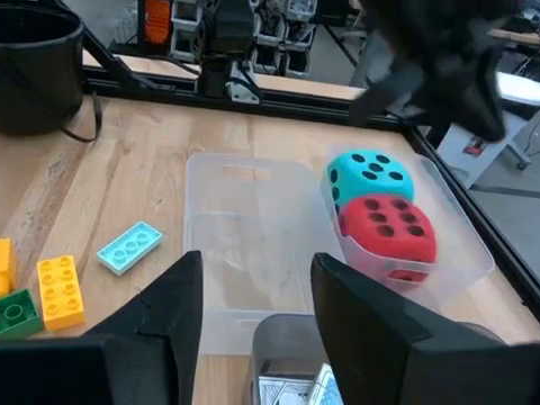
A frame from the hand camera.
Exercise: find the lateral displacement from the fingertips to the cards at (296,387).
Right: 4.5 cm.
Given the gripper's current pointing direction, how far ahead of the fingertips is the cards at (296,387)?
~11.7 cm.
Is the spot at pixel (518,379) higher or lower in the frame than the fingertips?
Lower.
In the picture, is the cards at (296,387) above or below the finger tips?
Below.
